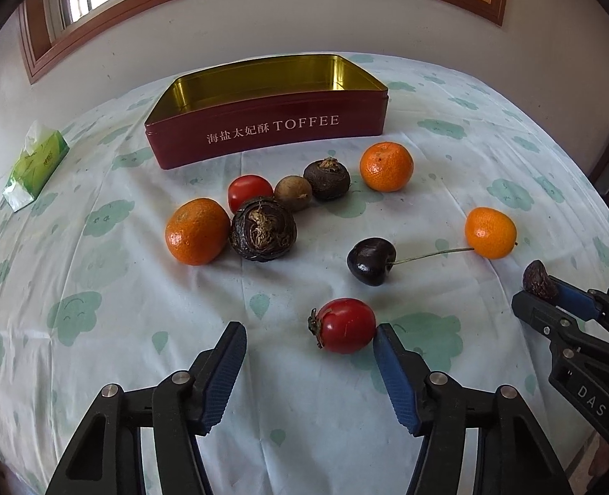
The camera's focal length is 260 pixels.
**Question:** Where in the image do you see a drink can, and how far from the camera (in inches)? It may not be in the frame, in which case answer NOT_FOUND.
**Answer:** NOT_FOUND

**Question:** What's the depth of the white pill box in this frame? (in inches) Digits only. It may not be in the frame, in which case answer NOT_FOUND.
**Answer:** NOT_FOUND

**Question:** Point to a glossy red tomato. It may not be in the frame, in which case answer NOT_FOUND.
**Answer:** (x=343, y=325)

